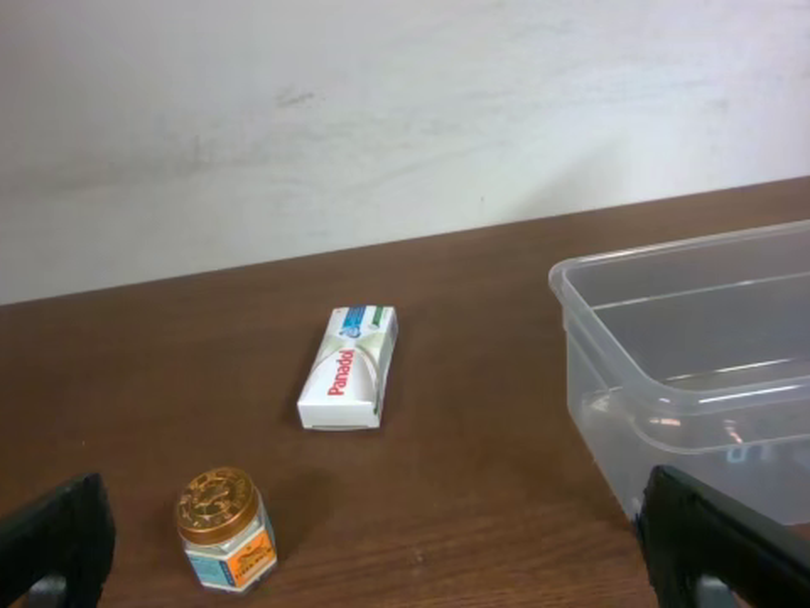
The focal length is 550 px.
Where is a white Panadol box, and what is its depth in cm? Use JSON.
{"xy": [340, 404], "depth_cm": 35.0}
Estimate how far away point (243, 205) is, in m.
0.591
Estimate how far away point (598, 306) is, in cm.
31.7
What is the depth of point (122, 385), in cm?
44.6
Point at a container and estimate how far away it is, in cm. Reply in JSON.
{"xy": [745, 362], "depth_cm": 35.0}
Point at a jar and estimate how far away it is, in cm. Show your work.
Position in the image: (223, 524)
Endpoints: (184, 546), (265, 517)
Size in pixels = √((265 − 184)² + (546 − 517)²) = 86 px
Physical size ≈ 3.8 cm
Distance from the camera = focal length × physical size / size in pixels = 550 × 3.8 / 86 = 24.3 cm
